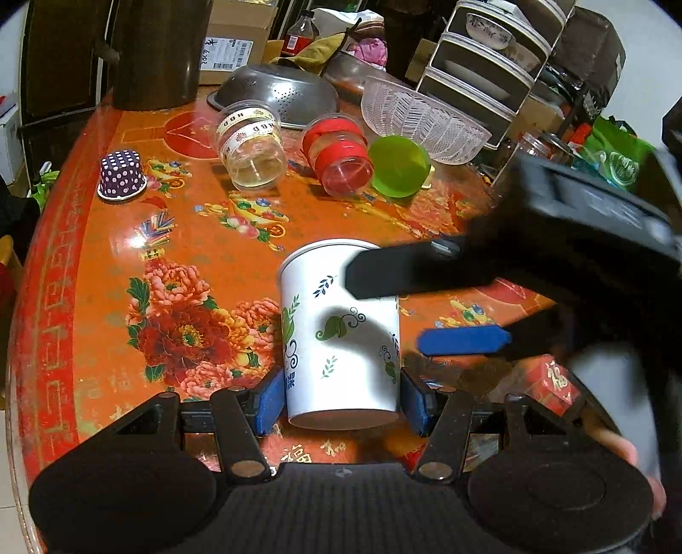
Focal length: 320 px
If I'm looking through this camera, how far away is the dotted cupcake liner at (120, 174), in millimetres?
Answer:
198 millimetres.
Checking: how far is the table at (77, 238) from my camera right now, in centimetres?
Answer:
17.7 centimetres.
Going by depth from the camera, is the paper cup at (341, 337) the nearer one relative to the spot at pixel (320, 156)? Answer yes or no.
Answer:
Yes.
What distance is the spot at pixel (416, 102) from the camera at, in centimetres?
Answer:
36.9 centimetres.
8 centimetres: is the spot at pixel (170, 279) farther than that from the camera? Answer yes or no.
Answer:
Yes.
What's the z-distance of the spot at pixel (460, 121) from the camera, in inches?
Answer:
14.9 inches.
